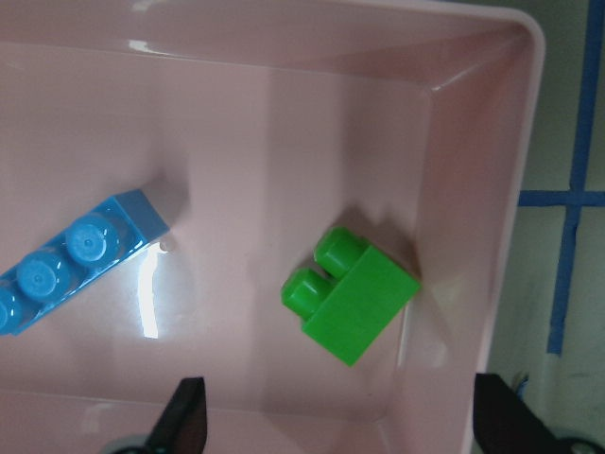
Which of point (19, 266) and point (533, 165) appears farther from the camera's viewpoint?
point (533, 165)

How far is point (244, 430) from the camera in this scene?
0.28 m

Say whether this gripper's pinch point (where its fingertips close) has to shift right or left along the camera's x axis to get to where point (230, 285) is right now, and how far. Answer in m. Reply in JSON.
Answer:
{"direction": "left", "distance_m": 0.059}

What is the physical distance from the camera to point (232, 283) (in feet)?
0.92

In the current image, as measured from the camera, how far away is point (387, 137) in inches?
10.44

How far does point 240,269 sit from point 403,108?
14.0cm

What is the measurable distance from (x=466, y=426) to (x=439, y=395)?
0.03 metres

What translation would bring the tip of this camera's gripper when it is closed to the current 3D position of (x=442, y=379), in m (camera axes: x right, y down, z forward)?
(0.057, 0.019, 0.060)

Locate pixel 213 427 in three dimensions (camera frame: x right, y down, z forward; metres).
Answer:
(-0.058, 0.128, 0.281)

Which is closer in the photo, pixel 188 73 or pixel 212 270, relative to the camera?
pixel 188 73

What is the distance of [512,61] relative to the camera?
0.17m

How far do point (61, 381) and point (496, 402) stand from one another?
0.28m

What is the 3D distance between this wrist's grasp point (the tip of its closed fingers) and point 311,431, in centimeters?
14.8

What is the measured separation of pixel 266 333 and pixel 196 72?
167 millimetres

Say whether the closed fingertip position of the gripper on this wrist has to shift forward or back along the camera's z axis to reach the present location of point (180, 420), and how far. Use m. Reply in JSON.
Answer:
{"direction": "back", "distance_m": 0.042}

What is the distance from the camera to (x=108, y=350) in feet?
0.94

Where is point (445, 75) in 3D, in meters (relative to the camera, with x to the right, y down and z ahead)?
(0.076, -0.082, 0.237)

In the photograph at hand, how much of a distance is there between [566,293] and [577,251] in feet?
0.09

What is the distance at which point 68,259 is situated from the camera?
0.22 metres

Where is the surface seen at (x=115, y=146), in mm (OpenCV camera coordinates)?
(-113, -49, 263)

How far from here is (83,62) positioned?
0.26 m

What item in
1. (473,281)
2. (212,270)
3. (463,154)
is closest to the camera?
(473,281)

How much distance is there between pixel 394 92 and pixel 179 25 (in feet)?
0.42

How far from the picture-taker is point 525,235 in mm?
278

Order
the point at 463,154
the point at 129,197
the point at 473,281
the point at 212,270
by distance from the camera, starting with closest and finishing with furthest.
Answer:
the point at 473,281
the point at 463,154
the point at 129,197
the point at 212,270

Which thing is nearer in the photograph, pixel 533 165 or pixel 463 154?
pixel 463 154

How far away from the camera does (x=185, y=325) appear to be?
0.931 ft
